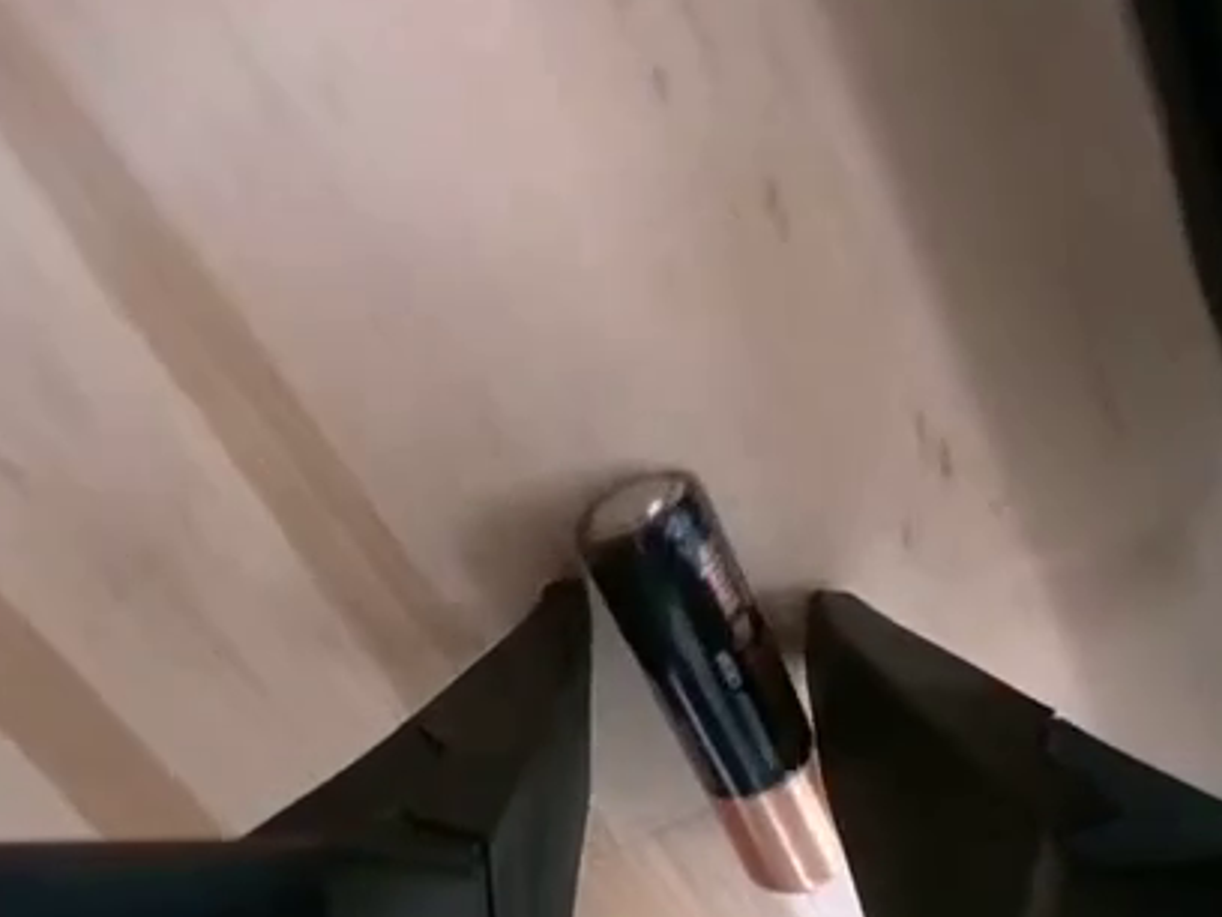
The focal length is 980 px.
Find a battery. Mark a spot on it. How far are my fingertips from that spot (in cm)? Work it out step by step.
Where the fingertips would meet: at (724, 644), depth ≈ 10.9 cm
Battery: at (654, 546), depth ≈ 9.2 cm
Ahead = object depth - fingertip depth = 9.2 - 10.9 = -1.7 cm
Right of the fingertips ≈ -0.8 cm
Down from the fingertips ≈ -1.2 cm
Distance = √(ahead² + right² + down²) = √((-1.7)² + (-0.8)² + (-1.2)²) = 2.2 cm
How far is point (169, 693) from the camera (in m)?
0.106
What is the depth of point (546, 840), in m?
0.074
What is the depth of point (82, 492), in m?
0.096
